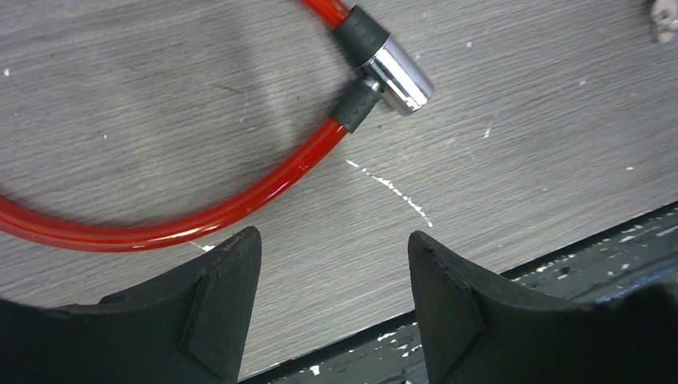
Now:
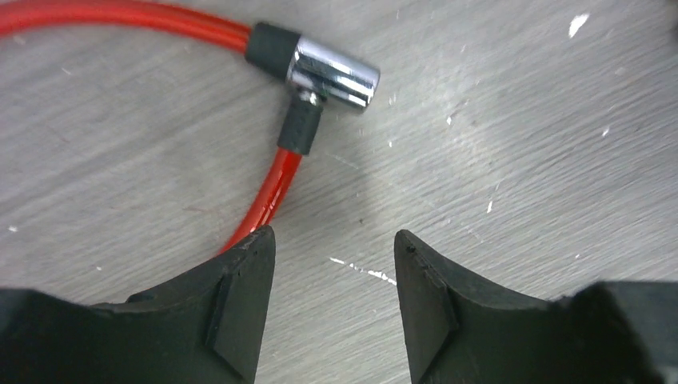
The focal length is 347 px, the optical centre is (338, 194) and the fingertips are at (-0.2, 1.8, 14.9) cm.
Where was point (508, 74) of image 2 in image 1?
[521, 13]
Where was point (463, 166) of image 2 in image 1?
[473, 90]
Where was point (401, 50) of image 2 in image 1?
out of view
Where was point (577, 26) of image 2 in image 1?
out of view
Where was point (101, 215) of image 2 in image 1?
[118, 75]
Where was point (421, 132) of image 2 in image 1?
[445, 50]
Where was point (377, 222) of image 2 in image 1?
[394, 130]
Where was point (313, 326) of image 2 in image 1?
[319, 227]
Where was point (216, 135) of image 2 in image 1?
[259, 9]
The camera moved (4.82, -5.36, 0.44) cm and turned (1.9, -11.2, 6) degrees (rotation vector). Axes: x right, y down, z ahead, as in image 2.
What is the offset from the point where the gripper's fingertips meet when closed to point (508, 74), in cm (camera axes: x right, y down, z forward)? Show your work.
Match in image 1: (521, 13)
Lens distortion: small
With the camera's turn undone = (521, 13) rotated by (-1.9, 11.2, -6) degrees = (591, -19)
Parallax in y = -19 - 74 = -93 px
Pixels from centre = -19 - 194 = -213 px
Depth = (focal length × move down - pixels from centre × move ahead) / parallax = (347 × (-5.36) - (-213) × 0.44) / (-93) = (-1859.92 - (-93.72)) / (-93) = -1766.2 / (-93) = 19.0 cm
Right of the camera = (x - centre x) × depth / focal length = (508 - 338) × 19.0 / 347 = 9.3 cm
Down from the camera = (y - centre y) × depth / focal length = (74 - 194) × 19.0 / 347 = -6.6 cm
From the fingertips = (right, down, depth) - fingertips = (9.3, -6.6, 19.0) - (-0.2, 1.8, 14.9) = (9.5, -8.4, 4.1) cm
Would closing now pinch that exact spot? no
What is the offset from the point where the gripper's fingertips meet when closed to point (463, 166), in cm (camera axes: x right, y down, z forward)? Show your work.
Match in image 1: (473, 90)
Lens distortion: small
With the camera's turn undone = (473, 90) rotated by (-1.9, 11.2, -6) degrees = (544, 74)
Parallax in y = 74 - 166 = -92 px
Pixels from centre = 74 - 194 = -120 px
Depth = (focal length × move down - pixels from centre × move ahead) / parallax = (347 × (-5.36) - (-120) × 0.44) / (-92) = (-1859.92 - (-52.8)) / (-92) = -1807.12 / (-92) = 19.6 cm
Right of the camera = (x - centre x) × depth / focal length = (463 - 338) × 19.6 / 347 = 7.1 cm
Down from the camera = (y - centre y) × depth / focal length = (166 - 194) × 19.6 / 347 = -1.6 cm
From the fingertips = (right, down, depth) - fingertips = (7.1, -1.6, 19.6) - (-0.2, 1.8, 14.9) = (7.3, -3.4, 4.7) cm
Would closing now pinch that exact spot? no
